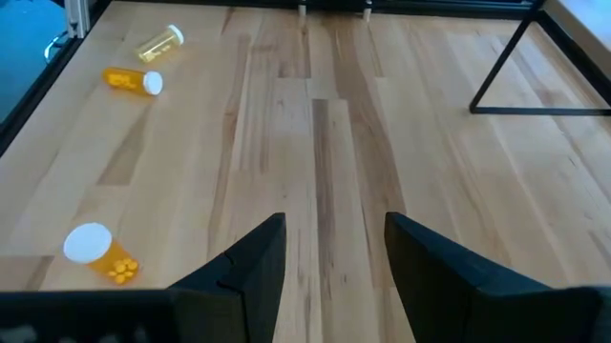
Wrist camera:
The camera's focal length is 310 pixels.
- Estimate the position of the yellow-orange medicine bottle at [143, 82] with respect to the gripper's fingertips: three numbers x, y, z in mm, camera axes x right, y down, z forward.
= (-206, -123, 248)
